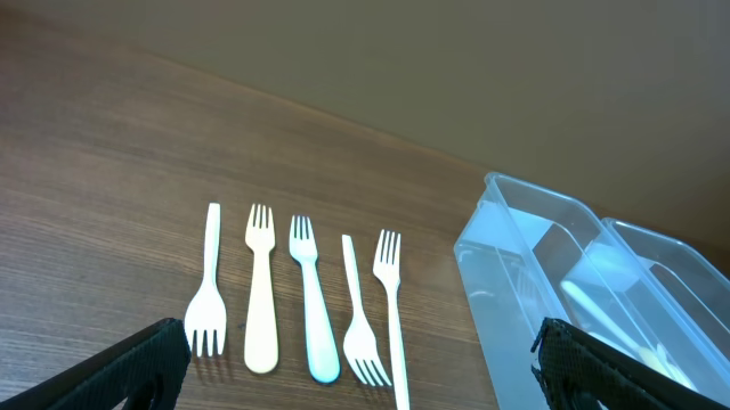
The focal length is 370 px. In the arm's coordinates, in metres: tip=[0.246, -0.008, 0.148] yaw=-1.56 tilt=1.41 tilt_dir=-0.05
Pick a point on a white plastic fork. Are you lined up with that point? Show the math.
White plastic fork: at (386, 265)
Going straight down, the gripper lands: below the image
Offset right in the image ≈ 0.078 m
Offset up in the image ≈ 0.200 m
Image right, in the arm's axes = (cos(yaw), sin(yaw)) = (cos(-1.56), sin(-1.56)) = (0.011, -1.000)
Image up, in the arm's axes = (-sin(yaw), cos(yaw)) = (1.000, 0.011)
Move = offset right * image right + offset up * image up = 0.078 * (0.011, -1.000) + 0.200 * (1.000, 0.011) = (0.201, -0.076) m
Target = tip + move = (0.246, -0.008) + (0.201, -0.076) = (0.447, -0.084) m
Length of the move = sqrt(0.201^2 + (-0.076)^2) = 0.215 m
Lined up (within 0.02 m)? 0.215 >= 0.02, so no
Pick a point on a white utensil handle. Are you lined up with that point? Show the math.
White utensil handle: at (323, 359)
Going straight down, the gripper lands: below the image
Offset right in the image ≈ 0.027 m
Offset up in the image ≈ 0.090 m
Image right, in the arm's axes = (cos(yaw), sin(yaw)) = (cos(-1.56), sin(-1.56)) = (0.011, -1.000)
Image up, in the arm's axes = (-sin(yaw), cos(yaw)) = (1.000, 0.011)
Move = offset right * image right + offset up * image up = 0.027 * (0.011, -1.000) + 0.090 * (1.000, 0.011) = (0.090, -0.026) m
Target = tip + move = (0.246, -0.008) + (0.090, -0.026) = (0.336, -0.034) m
Length of the move = sqrt(0.090^2 + (-0.026)^2) = 0.094 m
Lined up (within 0.02 m)? 0.094 >= 0.02, so no
